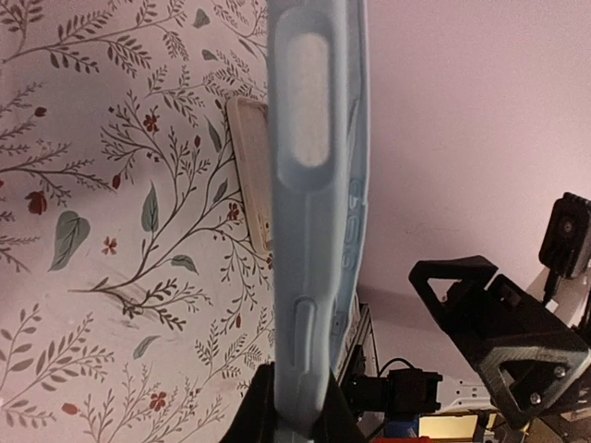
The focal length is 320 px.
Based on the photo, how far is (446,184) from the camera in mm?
514

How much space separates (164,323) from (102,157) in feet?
0.360

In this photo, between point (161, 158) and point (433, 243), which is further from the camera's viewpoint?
point (433, 243)

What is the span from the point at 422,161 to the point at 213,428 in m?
0.501

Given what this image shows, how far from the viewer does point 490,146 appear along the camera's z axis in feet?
1.516

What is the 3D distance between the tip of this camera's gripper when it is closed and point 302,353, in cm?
4.5

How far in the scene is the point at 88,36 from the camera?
0.142 meters

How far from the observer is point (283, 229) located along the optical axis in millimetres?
49

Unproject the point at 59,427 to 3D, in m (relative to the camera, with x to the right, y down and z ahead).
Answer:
(-0.117, 0.105, 0.103)

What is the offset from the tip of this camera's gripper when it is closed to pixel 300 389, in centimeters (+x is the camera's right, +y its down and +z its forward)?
(0.1, -1.5, -3.3)

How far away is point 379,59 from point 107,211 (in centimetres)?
49.3

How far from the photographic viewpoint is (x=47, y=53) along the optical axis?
11.9cm

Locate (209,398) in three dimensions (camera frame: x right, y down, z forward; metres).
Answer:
(-0.063, 0.136, 0.205)

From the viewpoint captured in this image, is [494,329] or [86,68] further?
[494,329]

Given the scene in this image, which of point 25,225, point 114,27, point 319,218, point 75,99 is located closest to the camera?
point 319,218

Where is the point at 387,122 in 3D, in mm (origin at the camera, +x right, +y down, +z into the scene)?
(165, -166, 516)

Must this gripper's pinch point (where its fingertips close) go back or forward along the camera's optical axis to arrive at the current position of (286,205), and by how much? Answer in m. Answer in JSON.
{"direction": "back", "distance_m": 0.046}

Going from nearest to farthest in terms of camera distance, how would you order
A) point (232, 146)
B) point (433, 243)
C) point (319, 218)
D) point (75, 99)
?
point (319, 218) → point (75, 99) → point (232, 146) → point (433, 243)

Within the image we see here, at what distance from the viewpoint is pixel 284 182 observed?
4.6cm

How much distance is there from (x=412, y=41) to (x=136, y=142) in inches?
18.88

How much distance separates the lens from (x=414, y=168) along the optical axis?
0.527 metres

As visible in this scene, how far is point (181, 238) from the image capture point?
8.23 inches

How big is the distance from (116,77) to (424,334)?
0.698 meters

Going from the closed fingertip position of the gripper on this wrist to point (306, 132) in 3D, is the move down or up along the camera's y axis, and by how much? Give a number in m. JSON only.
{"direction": "up", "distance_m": 0.064}

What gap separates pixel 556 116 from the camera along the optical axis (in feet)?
1.295

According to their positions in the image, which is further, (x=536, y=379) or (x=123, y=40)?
(x=123, y=40)

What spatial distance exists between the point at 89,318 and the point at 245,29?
0.329 metres
